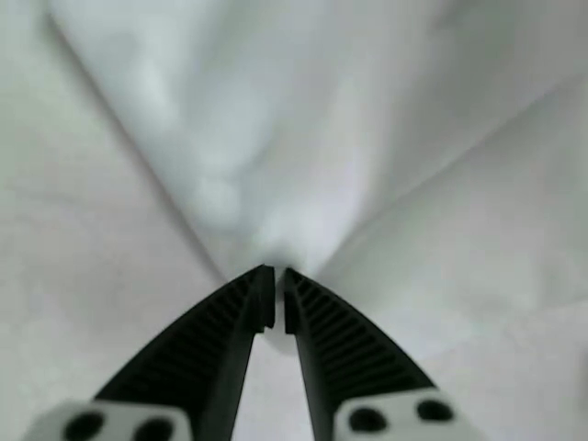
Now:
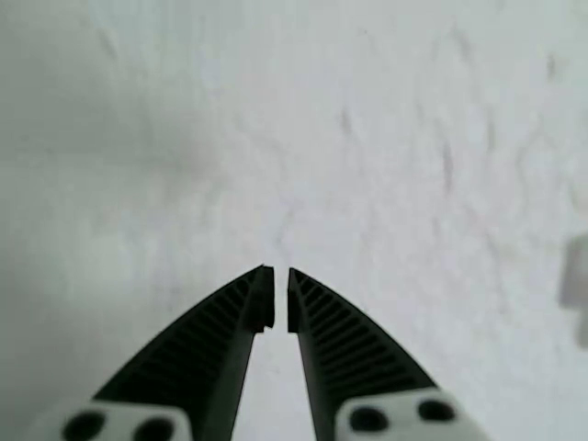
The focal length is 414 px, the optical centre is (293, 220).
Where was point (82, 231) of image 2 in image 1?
out of view
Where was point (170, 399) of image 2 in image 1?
on the gripper
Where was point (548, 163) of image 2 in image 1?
[387, 115]
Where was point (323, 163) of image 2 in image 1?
[127, 202]
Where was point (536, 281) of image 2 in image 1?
[437, 261]
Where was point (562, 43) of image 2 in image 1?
out of view
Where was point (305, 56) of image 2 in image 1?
[50, 89]
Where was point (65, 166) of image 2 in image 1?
out of view
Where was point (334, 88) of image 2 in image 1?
[98, 113]
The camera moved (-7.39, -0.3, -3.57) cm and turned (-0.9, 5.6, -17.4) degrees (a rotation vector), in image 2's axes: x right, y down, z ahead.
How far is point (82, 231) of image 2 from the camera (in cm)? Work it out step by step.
Match in image 1: out of view, so can't triangulate
Depth by eye: about 17.6 cm
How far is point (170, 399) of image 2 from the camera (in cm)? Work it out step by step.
Match in image 1: it moves with the camera, so can't triangulate
Depth by eye: about 8.0 cm
